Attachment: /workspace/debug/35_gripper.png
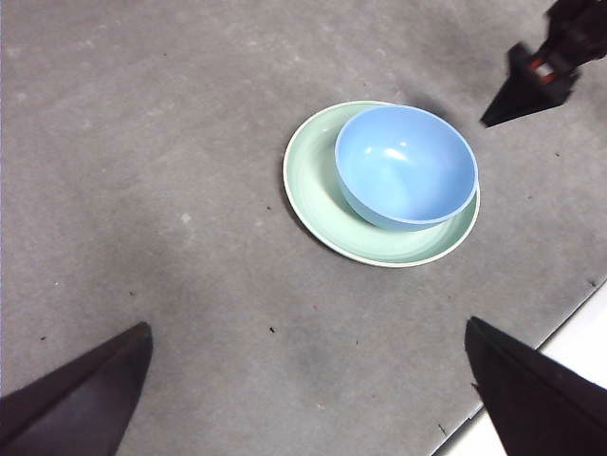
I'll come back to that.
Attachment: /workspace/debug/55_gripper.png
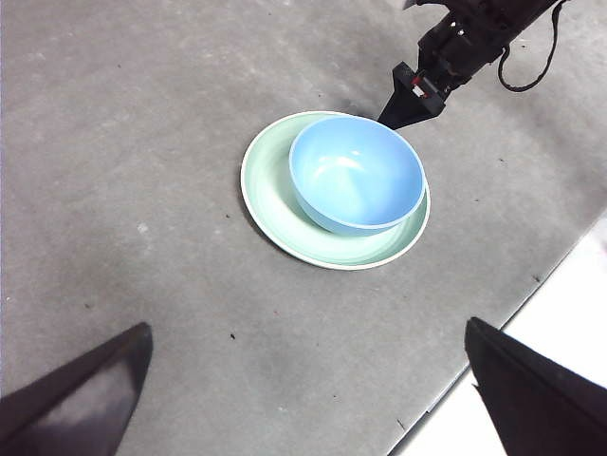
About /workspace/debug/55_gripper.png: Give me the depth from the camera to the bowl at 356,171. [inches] 18.7 inches
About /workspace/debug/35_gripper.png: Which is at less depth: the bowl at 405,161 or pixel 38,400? pixel 38,400
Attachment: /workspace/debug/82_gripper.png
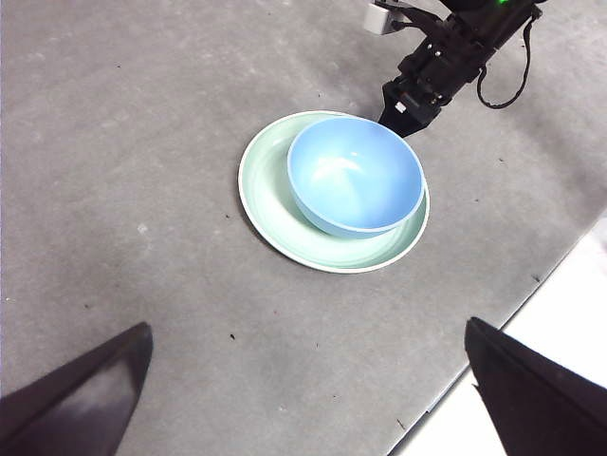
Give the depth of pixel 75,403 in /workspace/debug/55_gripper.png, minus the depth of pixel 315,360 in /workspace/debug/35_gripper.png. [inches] -10.8 inches
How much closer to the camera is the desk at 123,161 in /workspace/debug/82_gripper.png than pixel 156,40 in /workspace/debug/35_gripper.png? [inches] 3.1 inches
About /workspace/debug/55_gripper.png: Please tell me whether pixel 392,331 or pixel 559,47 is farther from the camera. pixel 559,47
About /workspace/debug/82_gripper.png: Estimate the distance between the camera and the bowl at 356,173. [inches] 18.7 inches
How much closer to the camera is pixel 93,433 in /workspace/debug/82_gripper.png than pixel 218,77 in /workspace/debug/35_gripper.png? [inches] 16.1 inches
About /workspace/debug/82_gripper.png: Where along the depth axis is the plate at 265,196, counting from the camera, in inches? 17.3 inches
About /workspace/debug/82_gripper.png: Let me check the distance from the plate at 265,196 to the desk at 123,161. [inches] 5.9 inches
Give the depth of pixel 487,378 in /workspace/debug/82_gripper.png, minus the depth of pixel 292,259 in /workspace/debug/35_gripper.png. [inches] -11.7 inches
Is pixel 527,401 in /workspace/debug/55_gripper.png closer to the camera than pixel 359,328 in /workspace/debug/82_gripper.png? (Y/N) Y
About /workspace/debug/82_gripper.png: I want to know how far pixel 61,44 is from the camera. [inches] 20.2 inches
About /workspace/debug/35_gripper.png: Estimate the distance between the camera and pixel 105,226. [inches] 15.7 inches
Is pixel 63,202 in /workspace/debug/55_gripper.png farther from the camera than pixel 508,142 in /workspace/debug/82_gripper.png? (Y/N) N
